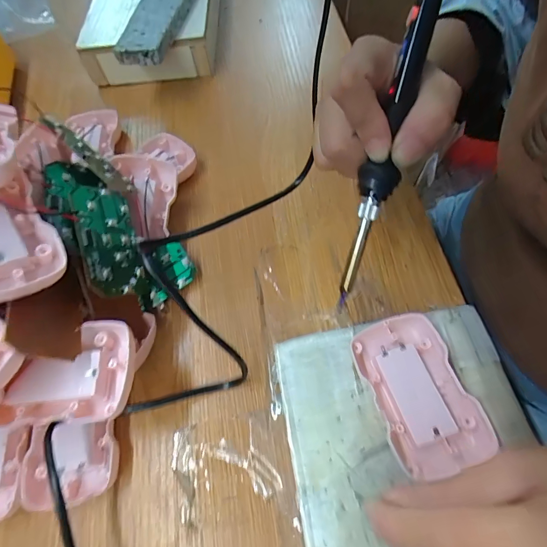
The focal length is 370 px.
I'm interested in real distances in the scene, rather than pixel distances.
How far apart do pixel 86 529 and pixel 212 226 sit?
0.20 m

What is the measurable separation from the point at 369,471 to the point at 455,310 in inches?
4.70

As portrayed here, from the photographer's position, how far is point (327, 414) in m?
0.23

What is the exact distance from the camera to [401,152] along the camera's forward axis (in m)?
0.20

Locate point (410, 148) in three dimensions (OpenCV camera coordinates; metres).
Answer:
(0.072, -0.065, 0.194)

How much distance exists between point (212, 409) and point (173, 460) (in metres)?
0.04

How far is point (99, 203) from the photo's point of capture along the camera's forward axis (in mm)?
241

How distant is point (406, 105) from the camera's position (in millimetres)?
200

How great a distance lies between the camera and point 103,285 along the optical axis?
222mm

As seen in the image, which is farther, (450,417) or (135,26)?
(135,26)

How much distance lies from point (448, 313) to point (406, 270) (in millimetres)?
42

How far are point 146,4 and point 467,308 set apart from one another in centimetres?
41.5

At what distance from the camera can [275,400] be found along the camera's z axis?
0.779 ft

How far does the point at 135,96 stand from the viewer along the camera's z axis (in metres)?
0.41

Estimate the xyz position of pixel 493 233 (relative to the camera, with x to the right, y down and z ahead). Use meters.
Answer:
(0.197, -0.036, 0.331)

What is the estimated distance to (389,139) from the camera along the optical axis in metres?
0.19

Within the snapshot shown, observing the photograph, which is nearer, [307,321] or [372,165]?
[372,165]

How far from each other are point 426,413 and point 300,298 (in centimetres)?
11.1

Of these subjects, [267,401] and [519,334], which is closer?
[267,401]

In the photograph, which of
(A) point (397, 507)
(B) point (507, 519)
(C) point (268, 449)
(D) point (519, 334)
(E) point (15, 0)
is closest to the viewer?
(B) point (507, 519)

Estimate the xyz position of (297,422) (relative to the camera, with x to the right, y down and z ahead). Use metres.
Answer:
(0.015, 0.093, 0.229)

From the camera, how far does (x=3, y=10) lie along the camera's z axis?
1.355 feet

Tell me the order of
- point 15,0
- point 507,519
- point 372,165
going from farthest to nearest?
point 15,0, point 372,165, point 507,519
